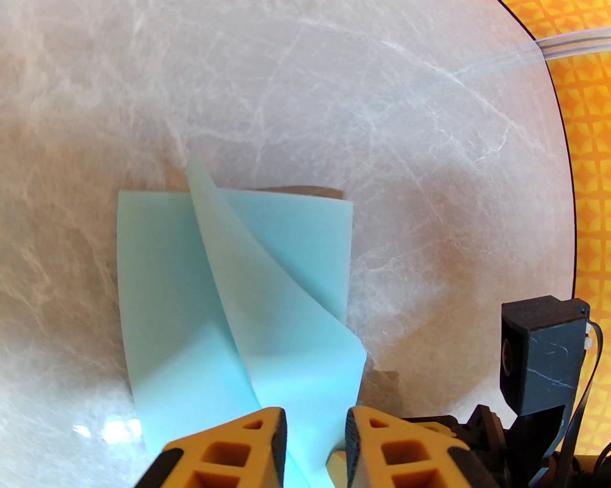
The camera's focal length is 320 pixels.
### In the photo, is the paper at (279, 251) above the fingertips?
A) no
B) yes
B) yes

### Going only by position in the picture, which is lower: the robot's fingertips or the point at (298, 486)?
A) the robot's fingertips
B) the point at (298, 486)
B) the point at (298, 486)

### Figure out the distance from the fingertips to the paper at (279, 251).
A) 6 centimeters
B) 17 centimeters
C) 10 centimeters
A) 6 centimeters

